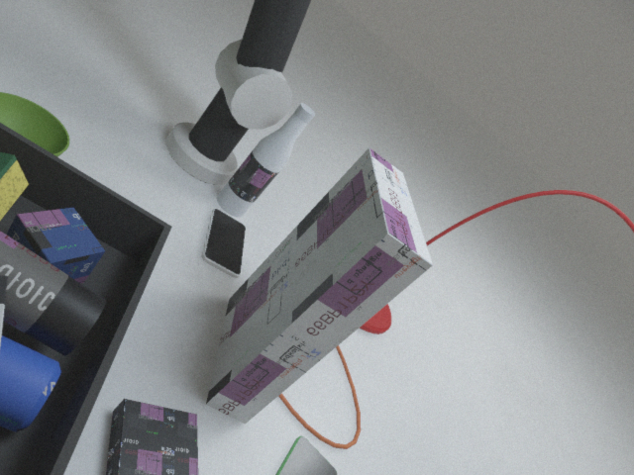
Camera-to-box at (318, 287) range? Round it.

roughly 50 cm

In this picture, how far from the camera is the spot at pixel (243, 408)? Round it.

roughly 58 cm

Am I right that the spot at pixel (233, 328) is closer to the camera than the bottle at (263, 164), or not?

yes

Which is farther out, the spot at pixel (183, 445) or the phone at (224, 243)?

the phone at (224, 243)

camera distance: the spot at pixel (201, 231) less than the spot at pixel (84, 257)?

no

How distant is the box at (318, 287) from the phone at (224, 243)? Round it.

roughly 34 cm

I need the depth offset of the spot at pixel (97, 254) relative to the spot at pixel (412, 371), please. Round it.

roughly -40 cm

